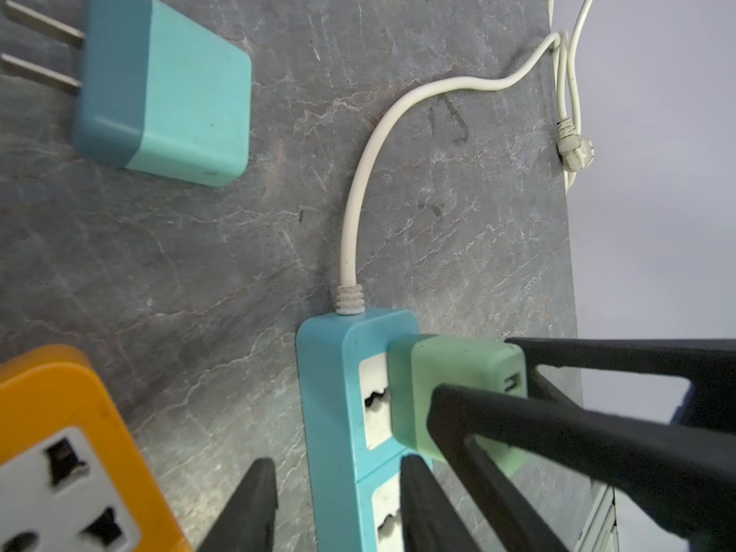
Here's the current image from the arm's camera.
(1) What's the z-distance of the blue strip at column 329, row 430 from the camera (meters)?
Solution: Its depth is about 0.14 m.
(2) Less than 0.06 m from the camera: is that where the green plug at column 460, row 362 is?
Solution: No.
